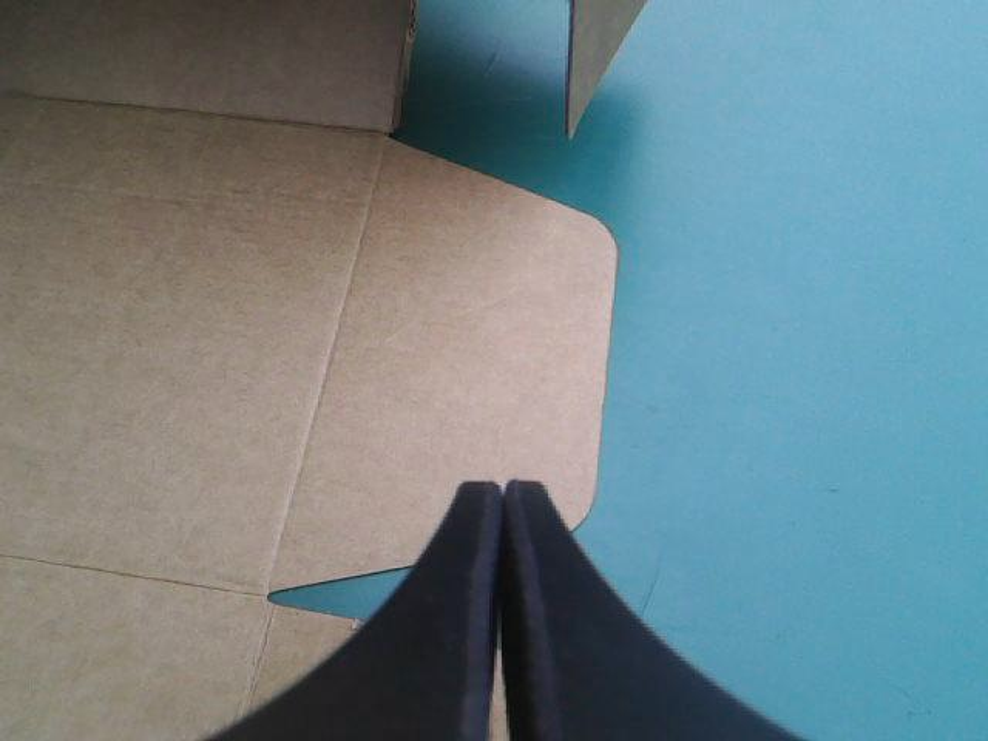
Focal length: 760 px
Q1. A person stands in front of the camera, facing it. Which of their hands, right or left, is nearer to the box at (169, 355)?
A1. right

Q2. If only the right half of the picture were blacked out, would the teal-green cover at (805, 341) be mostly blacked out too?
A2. yes

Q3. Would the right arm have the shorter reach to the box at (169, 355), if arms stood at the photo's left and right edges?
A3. no

